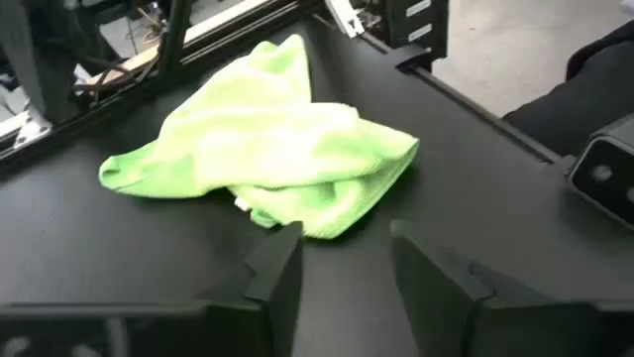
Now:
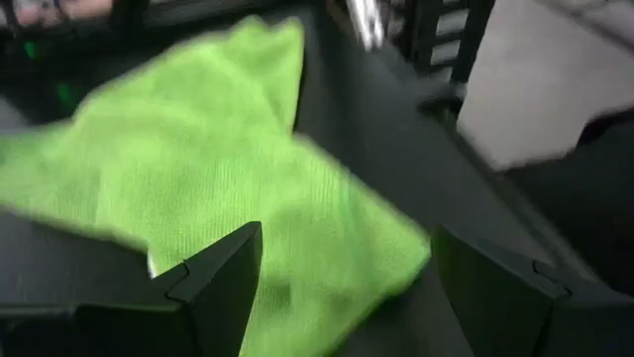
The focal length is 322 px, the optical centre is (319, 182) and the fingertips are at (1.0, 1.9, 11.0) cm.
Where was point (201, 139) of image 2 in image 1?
[252, 120]
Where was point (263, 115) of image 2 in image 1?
[289, 96]
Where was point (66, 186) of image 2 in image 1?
[169, 173]
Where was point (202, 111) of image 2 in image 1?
[247, 105]
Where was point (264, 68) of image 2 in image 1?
[282, 68]
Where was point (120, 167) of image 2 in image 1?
[203, 150]
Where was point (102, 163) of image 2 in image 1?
[189, 153]
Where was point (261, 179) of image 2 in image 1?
[299, 131]
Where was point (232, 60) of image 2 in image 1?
[256, 69]
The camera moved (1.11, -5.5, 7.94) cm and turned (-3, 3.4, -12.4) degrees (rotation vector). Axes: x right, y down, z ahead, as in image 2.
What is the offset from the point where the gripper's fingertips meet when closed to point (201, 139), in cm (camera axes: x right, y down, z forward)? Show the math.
Same point in image 1: (252, 120)
Lens distortion: small
Without the rotation = (252, 120) rotated by (3, -3.4, 12.4) degrees = (248, 86)
Parallax in y = 86 − 139 = -53 px
Pixels from centre = 86 − 182 = -96 px
Depth = (focal length × move down − pixels from centre × move ahead) / parallax = (322 × (-5.5) − (-96) × 7.94) / (-53) = (-1771 − (-762.24)) / (-53) = -1008.76 / (-53) = 19.0 cm
Right of the camera = (x − centre x) × depth / focal length = (201 − 319) × 19.0 / 322 = -7.0 cm
Down from the camera = (y − centre y) × depth / focal length = (139 − 182) × 19.0 / 322 = -2.5 cm
From the fingertips = (right, down, depth) − fingertips = (-7.0, -2.5, 19.0) − (1.0, 1.9, 11.0) = (-8.0, -4.4, 8.0) cm
Between the fingers? no
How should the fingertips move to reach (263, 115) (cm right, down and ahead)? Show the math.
Same point in image 1: (289, 96)
Lens distortion: small
Without the rotation = (289, 96) rotated by (3, -3.4, 12.4) degrees = (291, 71)
Parallax in y = 71 − 115 = -44 px
Pixels from centre = 71 − 182 = -111 px
Depth = (focal length × move down − pixels from centre × move ahead) / parallax = (322 × (-5.5) − (-111) × 7.94) / (-44) = (-1771 − (-881.34)) / (-44) = -889.66 / (-44) = 20.2 cm
Right of the camera = (x − centre x) × depth / focal length = (263 − 319) × 20.2 / 322 = -3.5 cm
Down from the camera = (y − centre y) × depth / focal length = (115 − 182) × 20.2 / 322 = -4.2 cm
From the fingertips = (right, down, depth) − fingertips = (-3.5, -4.2, 20.2) − (1.0, 1.9, 11.0) = (-4.5, -6.1, 9.2) cm
Between the fingers? no
